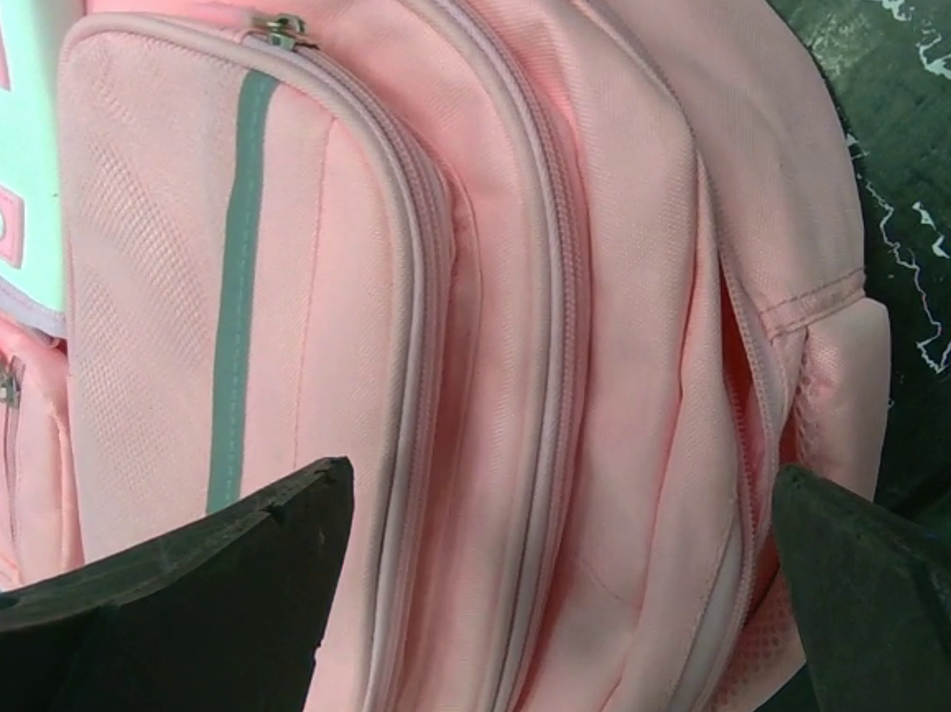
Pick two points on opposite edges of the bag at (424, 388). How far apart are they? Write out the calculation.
Actual size ≈ 23.9 cm
Endpoints: (69, 388), (886, 388)
Size in pixels = 886 - 69 = 817 px
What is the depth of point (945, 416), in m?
0.212
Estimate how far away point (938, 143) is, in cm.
19.2
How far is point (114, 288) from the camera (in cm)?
19.5
